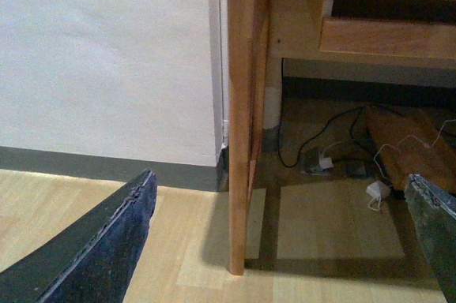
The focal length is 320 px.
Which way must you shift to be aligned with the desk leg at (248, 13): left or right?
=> left
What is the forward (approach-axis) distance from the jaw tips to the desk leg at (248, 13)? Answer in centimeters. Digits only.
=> 38.6
